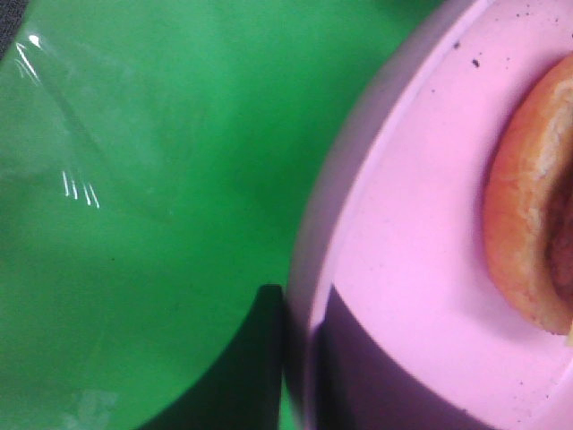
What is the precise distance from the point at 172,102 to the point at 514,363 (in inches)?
6.79

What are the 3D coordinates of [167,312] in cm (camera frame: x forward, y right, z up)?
(22.6, -6.0, -5.7)

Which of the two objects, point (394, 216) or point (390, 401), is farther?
point (394, 216)

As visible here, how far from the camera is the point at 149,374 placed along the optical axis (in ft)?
0.758

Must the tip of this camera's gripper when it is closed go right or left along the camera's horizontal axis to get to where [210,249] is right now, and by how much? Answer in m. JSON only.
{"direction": "left", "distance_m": 0.039}

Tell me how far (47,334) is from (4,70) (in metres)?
0.113

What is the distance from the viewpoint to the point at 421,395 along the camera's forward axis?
7.0cm

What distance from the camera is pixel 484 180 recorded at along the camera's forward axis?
0.147 m

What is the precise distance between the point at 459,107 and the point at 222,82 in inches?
4.54

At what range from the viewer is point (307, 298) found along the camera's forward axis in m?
0.092

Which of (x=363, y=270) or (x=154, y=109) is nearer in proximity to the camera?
(x=363, y=270)

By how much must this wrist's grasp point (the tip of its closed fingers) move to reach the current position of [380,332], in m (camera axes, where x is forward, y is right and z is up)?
(0.009, 0.027, -0.008)

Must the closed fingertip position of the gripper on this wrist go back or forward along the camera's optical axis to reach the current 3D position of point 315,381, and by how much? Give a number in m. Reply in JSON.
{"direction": "back", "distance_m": 0.027}

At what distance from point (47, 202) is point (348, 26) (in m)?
0.165

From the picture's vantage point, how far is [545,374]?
0.173 m

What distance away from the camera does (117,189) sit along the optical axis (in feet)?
0.651

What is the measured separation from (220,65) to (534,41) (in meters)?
0.127

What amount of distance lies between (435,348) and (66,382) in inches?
6.62

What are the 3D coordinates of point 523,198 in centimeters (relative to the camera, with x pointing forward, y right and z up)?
(13.7, 7.2, 0.0)

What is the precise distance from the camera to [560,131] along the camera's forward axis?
0.135m

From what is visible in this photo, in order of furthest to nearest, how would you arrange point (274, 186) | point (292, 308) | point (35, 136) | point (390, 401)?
1. point (274, 186)
2. point (35, 136)
3. point (292, 308)
4. point (390, 401)

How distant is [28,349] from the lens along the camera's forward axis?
199 millimetres

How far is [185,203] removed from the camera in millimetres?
216

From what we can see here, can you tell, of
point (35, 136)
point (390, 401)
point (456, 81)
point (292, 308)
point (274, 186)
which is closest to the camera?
point (390, 401)

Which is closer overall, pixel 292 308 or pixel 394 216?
pixel 292 308

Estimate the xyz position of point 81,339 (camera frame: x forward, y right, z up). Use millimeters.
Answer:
(209, -95, -66)

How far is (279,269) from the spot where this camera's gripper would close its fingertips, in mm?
136
